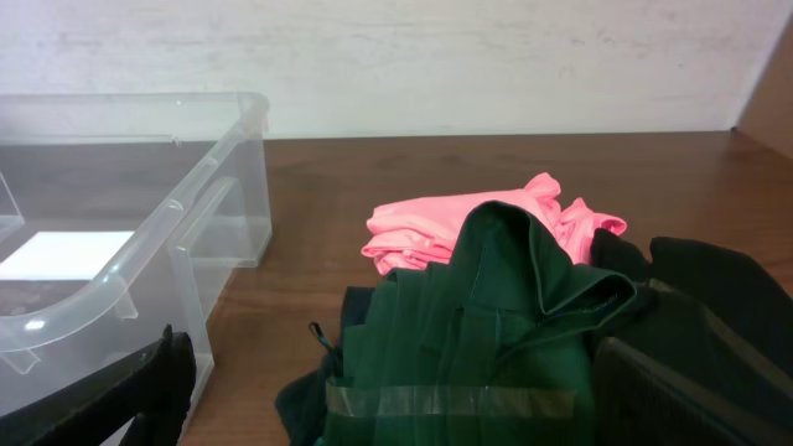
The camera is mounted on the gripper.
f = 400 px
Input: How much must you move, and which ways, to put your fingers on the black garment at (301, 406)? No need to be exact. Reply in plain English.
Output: Approximately 6 cm to the left, 14 cm down and 11 cm forward.
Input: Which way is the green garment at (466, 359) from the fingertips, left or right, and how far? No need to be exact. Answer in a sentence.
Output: It's 3 cm to the right.
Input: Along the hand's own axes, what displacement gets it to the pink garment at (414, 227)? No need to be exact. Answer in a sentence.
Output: The fingertips will meet the pink garment at (414, 227) after a gripper-frame move of 2 cm to the right, 8 cm down and 25 cm forward.
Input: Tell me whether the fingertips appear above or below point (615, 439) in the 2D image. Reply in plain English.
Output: In the 2D image, the fingertips are above point (615, 439).
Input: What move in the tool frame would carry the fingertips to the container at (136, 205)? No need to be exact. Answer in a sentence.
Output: In gripper coordinates, the offset from the fingertips to the container at (136, 205) is 27 cm to the left, 8 cm down and 31 cm forward.
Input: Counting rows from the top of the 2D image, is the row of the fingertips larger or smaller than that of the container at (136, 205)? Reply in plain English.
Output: The row number is larger for the fingertips.
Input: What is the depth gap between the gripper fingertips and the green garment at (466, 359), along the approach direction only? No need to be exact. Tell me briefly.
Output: About 7 cm, forward only.
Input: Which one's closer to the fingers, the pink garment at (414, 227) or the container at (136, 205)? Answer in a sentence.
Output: Pretty sure it's the pink garment.
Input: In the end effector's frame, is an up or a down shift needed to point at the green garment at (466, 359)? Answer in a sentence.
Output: To aim directly at the green garment at (466, 359), the end effector must shift, in its own frame, down.
